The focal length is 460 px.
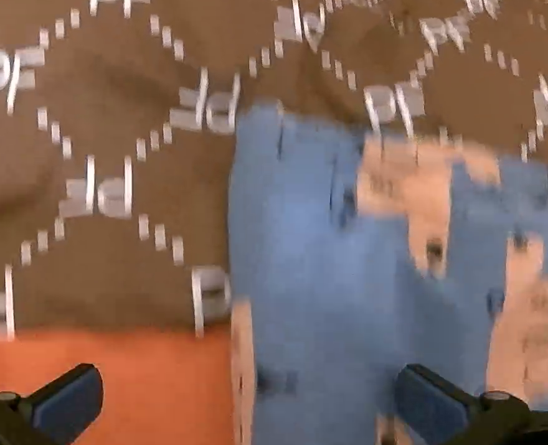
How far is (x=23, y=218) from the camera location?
176mm

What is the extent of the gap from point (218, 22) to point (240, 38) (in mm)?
15

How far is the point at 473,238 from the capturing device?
0.532ft

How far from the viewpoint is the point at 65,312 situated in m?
0.162

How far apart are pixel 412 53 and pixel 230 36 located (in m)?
0.104

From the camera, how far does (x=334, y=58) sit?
0.245 m

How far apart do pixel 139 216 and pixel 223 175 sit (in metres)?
0.042

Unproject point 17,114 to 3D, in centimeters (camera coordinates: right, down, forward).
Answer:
(-11.3, -5.0, 17.9)

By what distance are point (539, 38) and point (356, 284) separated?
0.231 metres

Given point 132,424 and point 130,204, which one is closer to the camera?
point 132,424

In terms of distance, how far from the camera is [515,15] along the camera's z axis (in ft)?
0.885

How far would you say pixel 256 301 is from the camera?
150 millimetres

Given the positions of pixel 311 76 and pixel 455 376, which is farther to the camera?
pixel 311 76

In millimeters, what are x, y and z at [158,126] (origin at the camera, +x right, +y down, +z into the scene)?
(-54, -46, 212)

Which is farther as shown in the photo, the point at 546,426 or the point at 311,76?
the point at 311,76

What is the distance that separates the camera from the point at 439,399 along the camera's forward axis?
11.2cm

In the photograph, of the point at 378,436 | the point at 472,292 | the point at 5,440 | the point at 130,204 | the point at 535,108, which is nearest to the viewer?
the point at 5,440

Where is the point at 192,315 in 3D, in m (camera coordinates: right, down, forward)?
(-0.031, 0.035, 0.171)

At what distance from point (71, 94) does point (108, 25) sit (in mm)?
40

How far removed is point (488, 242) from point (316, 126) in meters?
0.081

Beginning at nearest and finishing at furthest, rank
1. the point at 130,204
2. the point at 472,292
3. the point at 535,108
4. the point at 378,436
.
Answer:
the point at 378,436 < the point at 472,292 < the point at 130,204 < the point at 535,108

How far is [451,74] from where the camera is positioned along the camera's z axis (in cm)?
23.6

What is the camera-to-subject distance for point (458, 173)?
0.181 metres
